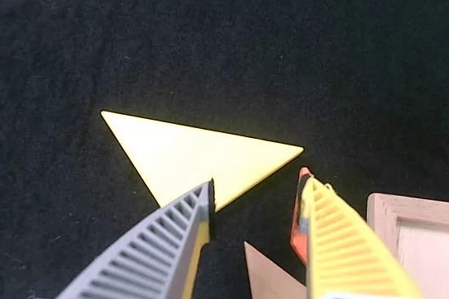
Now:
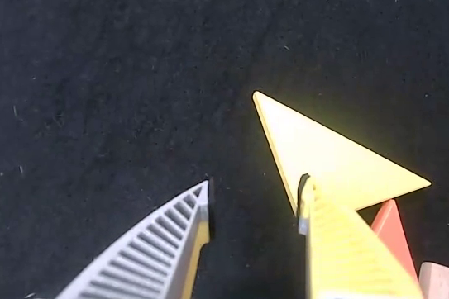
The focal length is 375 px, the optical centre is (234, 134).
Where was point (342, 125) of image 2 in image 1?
[203, 117]
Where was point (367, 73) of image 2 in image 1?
[216, 56]
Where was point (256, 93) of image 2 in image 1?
[104, 113]
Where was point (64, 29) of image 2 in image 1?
out of view
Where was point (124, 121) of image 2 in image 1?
out of view
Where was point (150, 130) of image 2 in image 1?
[3, 189]
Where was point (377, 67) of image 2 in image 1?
[224, 47]
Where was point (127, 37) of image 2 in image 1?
out of view
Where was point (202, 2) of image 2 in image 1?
[28, 42]
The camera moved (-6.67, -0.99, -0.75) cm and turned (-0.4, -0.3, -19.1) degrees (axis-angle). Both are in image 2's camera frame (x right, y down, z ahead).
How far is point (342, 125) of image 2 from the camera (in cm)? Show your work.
Match in image 1: (203, 117)
Lens distortion: small
With the camera's turn undone = (203, 117) rotated by (0.4, 0.3, 19.1) degrees = (213, 106)
Shift in x = 213 - 342 = -129 px
Pixels from centre = 213 - 234 = -21 px
Depth = (focal length · move right - pixels from centre · move ahead) / shift = (375 · (-6.67) - (-21) · (-0.75)) / (-129) = (-2501.25 - 15.75) / (-129) = -2517 / (-129) = 19.5 cm
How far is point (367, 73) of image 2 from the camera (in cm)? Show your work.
Match in image 1: (216, 56)
Lens distortion: small
With the camera's turn undone = (216, 56) rotated by (0.4, 0.3, 19.1) degrees = (245, 52)
Shift in x = 245 - 367 = -122 px
Pixels from centre = 245 - 234 = 11 px
Depth = (focal length · move right - pixels from centre · move ahead) / shift = (375 · (-6.67) - 11 · (-0.75)) / (-122) = (-2501.25 - (-8.25)) / (-122) = -2493 / (-122) = 20.4 cm
